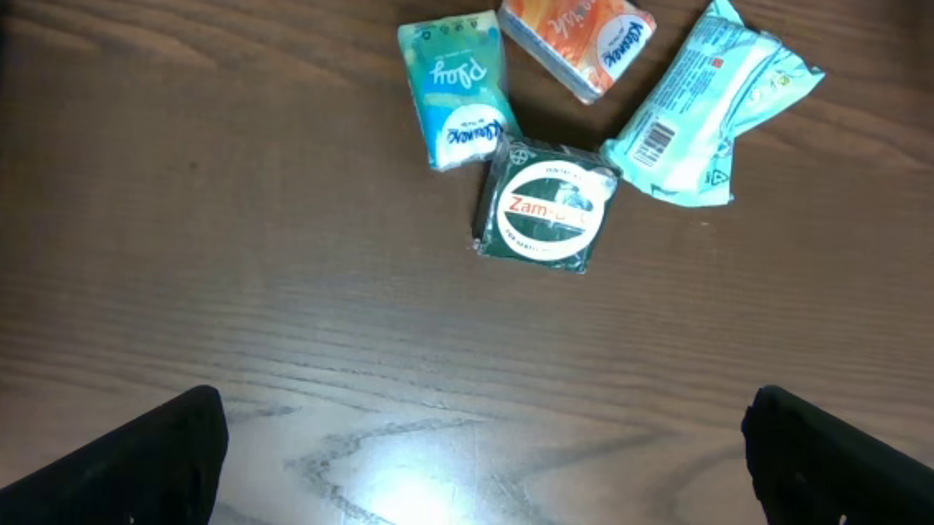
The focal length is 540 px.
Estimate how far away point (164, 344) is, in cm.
28.8
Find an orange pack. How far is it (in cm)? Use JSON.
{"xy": [583, 30], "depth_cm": 28.3}
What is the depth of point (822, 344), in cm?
33.8
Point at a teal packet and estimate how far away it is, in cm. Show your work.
Pixel: (736, 78)
Endpoints: (651, 194), (770, 35)
Apparent span = √((770 − 651)² + (194 − 35)²) = 199 px
Physical span ≈ 10.6 cm
Depth = focal length × physical span ÷ apparent span = 540 × 10.6 ÷ 199 = 28.8 cm
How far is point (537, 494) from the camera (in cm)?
31.5
